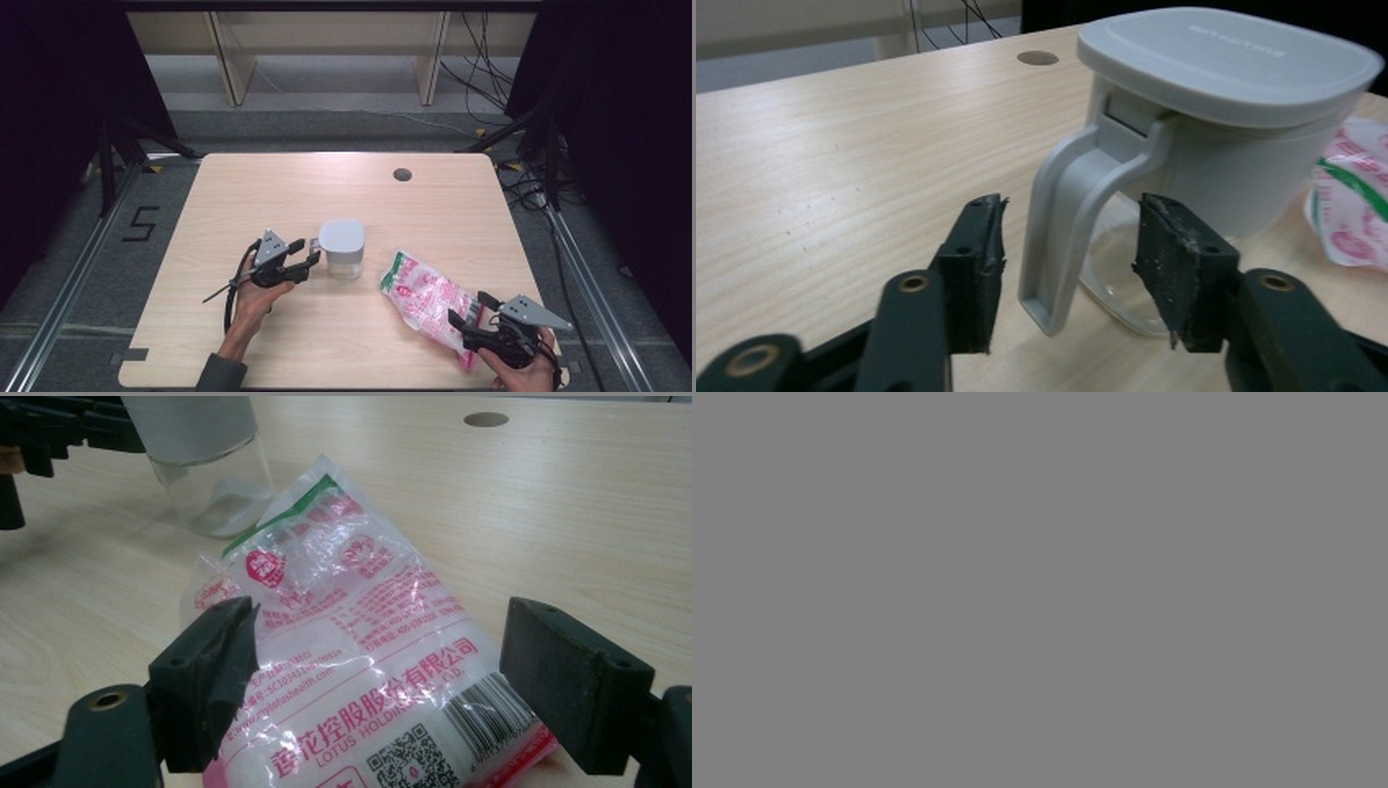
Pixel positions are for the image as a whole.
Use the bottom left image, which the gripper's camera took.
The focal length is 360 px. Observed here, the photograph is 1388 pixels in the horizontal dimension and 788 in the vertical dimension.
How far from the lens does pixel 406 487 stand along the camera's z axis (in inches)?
12.64

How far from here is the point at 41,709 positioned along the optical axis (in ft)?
0.645

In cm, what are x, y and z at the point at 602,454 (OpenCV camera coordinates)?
(23.7, -12.7, 32.5)

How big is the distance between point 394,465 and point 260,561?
0.705 ft

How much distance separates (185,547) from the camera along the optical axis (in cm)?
29.6

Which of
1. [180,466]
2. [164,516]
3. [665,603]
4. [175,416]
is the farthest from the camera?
[164,516]

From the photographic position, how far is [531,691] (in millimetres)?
87

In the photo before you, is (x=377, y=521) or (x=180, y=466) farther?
(x=180, y=466)

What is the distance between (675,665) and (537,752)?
0.337 ft

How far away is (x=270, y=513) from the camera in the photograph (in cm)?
23.2

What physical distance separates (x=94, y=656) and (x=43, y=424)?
0.164 metres

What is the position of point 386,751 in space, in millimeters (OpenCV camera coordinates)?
(12, 49, 108)

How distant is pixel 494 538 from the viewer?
255 mm

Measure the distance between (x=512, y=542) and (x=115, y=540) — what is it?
0.333 m

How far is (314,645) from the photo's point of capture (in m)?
0.136

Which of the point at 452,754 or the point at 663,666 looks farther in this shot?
the point at 663,666

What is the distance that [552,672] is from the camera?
79 millimetres
